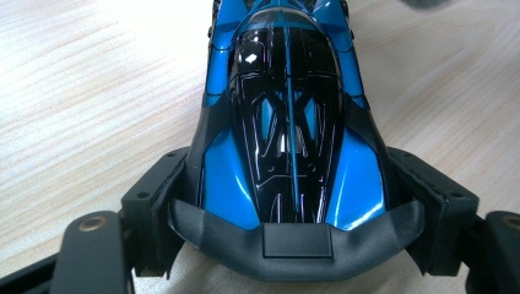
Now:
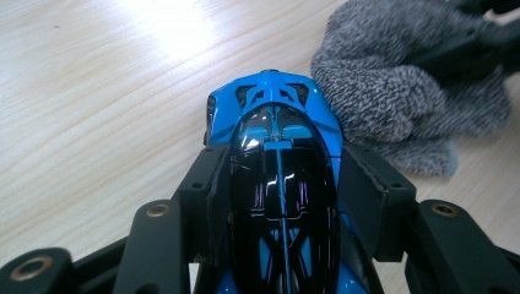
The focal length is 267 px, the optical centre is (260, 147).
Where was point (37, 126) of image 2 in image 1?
[30, 45]
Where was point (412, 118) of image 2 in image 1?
moved
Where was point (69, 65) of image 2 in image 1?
out of view
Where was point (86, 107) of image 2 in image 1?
[83, 31]
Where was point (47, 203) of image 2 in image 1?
[35, 114]
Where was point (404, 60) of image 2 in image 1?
out of view
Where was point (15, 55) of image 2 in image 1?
out of view
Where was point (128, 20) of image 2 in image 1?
out of view
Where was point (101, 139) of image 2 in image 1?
[97, 59]
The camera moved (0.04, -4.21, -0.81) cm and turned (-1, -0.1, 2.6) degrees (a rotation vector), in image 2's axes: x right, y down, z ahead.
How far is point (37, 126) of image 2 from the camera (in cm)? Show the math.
Match in image 1: (30, 45)
Lens distortion: small
Without the rotation = (30, 45) rotated by (1, 0.1, -2.6) degrees = (25, 50)
Shift in y = 50 - 126 = -76 px
Pixels from centre = 50 - 147 = -97 px
Depth = (focal length * move down - pixels from centre * move ahead) / shift = (267 * (-4.21) - (-97) * (-0.81)) / (-76) = (-1124.07 - 78.57) / (-76) = -1202.64 / (-76) = 15.8 cm
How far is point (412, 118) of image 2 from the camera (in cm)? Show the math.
Match in image 1: it moved, so can't triangulate
Depth by eye ~ 12.0 cm
